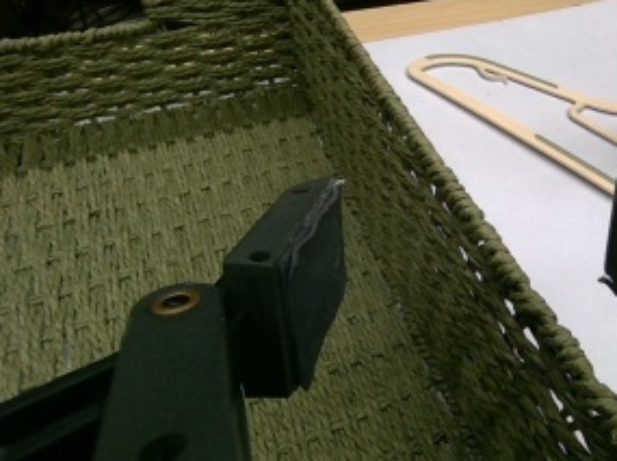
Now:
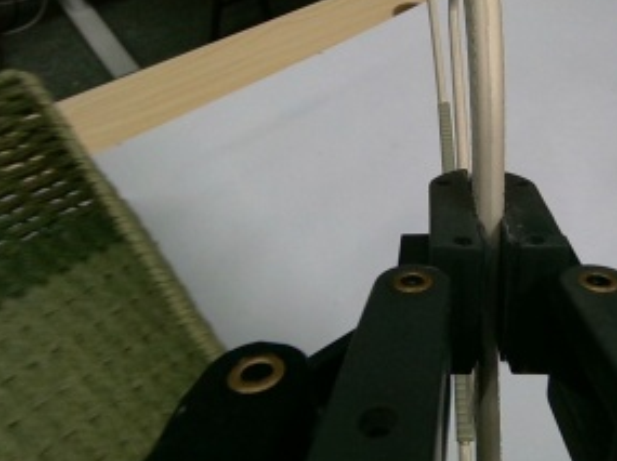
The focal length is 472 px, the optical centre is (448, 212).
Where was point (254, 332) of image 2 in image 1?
hidden
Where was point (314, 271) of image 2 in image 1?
[467, 184]
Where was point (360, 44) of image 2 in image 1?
[538, 21]
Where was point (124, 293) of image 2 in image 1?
[292, 157]
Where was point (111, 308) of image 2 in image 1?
[278, 165]
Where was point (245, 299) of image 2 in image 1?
hidden
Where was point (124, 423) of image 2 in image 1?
hidden
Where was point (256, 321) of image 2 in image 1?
hidden
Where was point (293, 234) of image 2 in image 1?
[451, 150]
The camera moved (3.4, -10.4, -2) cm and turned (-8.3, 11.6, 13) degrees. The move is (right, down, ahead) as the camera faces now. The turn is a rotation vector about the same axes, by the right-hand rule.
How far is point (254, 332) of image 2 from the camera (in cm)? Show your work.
In image 1: hidden, so can't triangulate
Estimated depth ≈ 30.9 cm
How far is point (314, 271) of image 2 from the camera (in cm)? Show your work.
In image 1: (467, 184)
Lens distortion: small
Corrected for the turn = (467, 184) rotated by (8.3, -11.6, -13) degrees = (356, 121)
Parallax in y = 121 − 271 = -150 px
Pixels from centre = 121 − 212 = -91 px
Depth = (focal length × move down − pixels from centre × move ahead) ÷ parallax = (472 × (-10.4) − (-91) × (-2)) ÷ (-150) = (-4908.8 − 182) ÷ (-150) = -5090.8 ÷ (-150) = 33.9 cm
